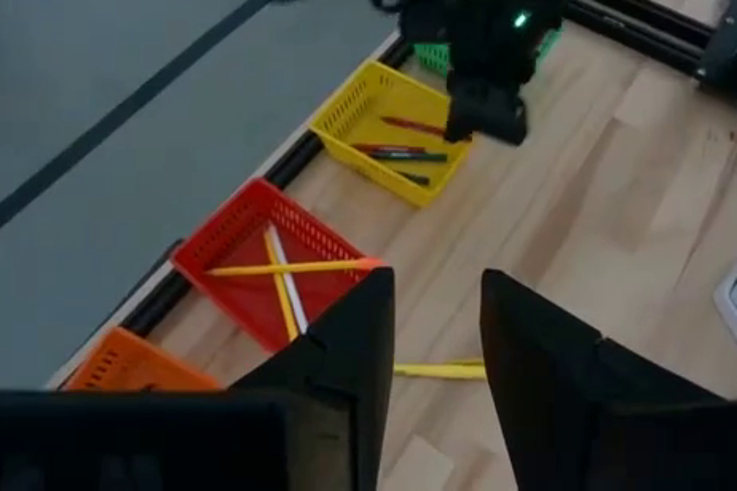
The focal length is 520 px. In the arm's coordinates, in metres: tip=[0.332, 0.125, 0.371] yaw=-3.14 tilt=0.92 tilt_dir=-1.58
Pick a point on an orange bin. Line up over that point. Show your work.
Orange bin: at (125, 364)
Where the gripper would land: (406, 477)
Gap right in the picture ≈ -0.244 m
Gap up in the picture ≈ 0.082 m
Picture right, in the arm's axes = (cos(yaw), sin(yaw)) = (cos(-3.14), sin(-3.14)) = (-1.000, -0.002)
Picture up, in the arm's axes = (-sin(yaw), cos(yaw)) = (0.002, -1.000)
Move = gap right × picture right + gap up × picture up = -0.244 × (-1.000, -0.002) + 0.082 × (0.002, -1.000) = (0.244, -0.082) m
New position = tip + move = (0.332, 0.125) + (0.244, -0.082) = (0.576, 0.043) m
Length of the move = √(0.244² + (-0.082)²) = 0.257 m
Lined up to begin with (within 0.02 m)? 0.257 ≥ 0.02, so no
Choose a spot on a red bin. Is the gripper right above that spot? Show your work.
Red bin: at (244, 236)
Where the gripper would land: (406, 477)
Gap right in the picture ≈ -0.160 m
Gap up in the picture ≈ 0.211 m
Picture right, in the arm's axes = (cos(yaw), sin(yaw)) = (cos(-3.14), sin(-3.14)) = (-1.000, -0.002)
Picture up, in the arm's axes = (-sin(yaw), cos(yaw)) = (0.002, -1.000)
Move = gap right × picture right + gap up × picture up = -0.160 × (-1.000, -0.002) + 0.211 × (0.002, -1.000) = (0.160, -0.211) m
New position = tip + move = (0.332, 0.125) + (0.160, -0.211) = (0.492, -0.086) m
Length of the move = √(0.160² + (-0.211)²) = 0.265 m
Lined up (within 0.02 m)? 0.265 ≥ 0.02, so no
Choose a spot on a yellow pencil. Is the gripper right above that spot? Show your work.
Yellow pencil: at (442, 372)
Where the gripper would land: (406, 477)
Gap right in the picture ≈ 0.033 m
Gap up in the picture ≈ 0.083 m
Picture right, in the arm's axes = (cos(yaw), sin(yaw)) = (cos(-3.14), sin(-3.14)) = (-1.000, -0.002)
Picture up, in the arm's axes = (-sin(yaw), cos(yaw)) = (0.002, -1.000)
Move = gap right × picture right + gap up × picture up = 0.033 × (-1.000, -0.002) + 0.083 × (0.002, -1.000) = (-0.033, -0.083) m
New position = tip + move = (0.332, 0.125) + (-0.033, -0.083) = (0.299, 0.042) m
Length of the move = √((-0.033)² + (-0.083)²) = 0.089 m
Lined up (within 0.02 m)? 0.089 ≥ 0.02, so no
